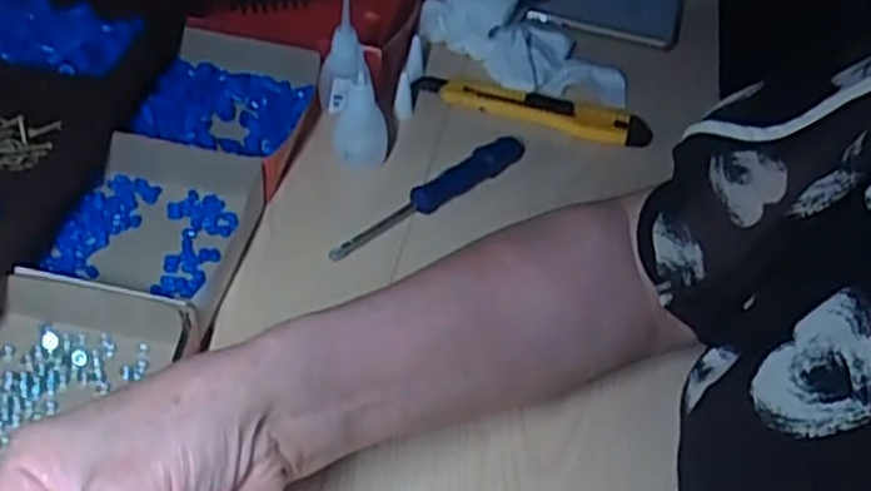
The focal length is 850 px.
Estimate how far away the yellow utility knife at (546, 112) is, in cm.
62.3
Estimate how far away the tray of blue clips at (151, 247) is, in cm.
49.7
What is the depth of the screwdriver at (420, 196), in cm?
55.5
